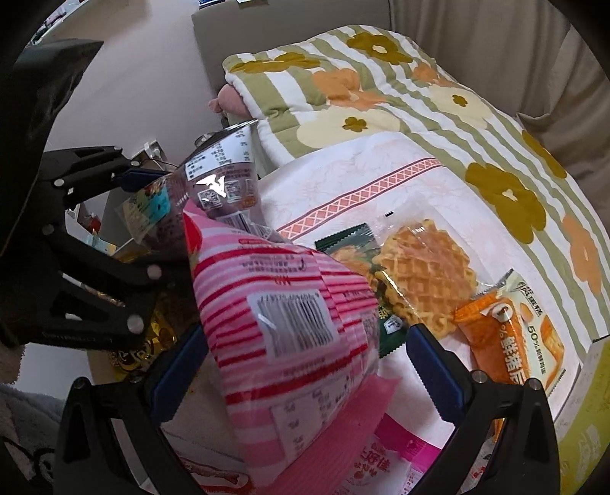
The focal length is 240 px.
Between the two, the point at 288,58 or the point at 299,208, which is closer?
the point at 299,208

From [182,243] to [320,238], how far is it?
0.113 metres

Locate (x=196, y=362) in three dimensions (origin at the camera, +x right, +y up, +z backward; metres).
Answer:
(-0.048, -0.045, -0.087)

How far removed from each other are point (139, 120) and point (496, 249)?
1.374 m

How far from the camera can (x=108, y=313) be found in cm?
6.6

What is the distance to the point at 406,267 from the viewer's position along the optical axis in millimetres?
144

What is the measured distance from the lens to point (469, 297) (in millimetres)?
134

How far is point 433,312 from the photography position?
132 mm

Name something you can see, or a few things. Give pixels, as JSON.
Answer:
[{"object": "beige sofa", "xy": [289, 27]}]

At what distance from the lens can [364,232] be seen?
185 millimetres

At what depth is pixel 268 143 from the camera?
0.556 meters

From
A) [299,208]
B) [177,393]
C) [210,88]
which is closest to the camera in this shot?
[177,393]

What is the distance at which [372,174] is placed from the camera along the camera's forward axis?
224 mm

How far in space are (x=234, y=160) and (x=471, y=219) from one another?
0.729 feet

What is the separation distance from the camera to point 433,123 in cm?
55.8

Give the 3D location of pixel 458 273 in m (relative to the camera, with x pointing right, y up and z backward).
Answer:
(0.111, -0.011, -0.143)

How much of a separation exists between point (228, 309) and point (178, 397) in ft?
0.148

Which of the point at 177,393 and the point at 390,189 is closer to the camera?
the point at 177,393
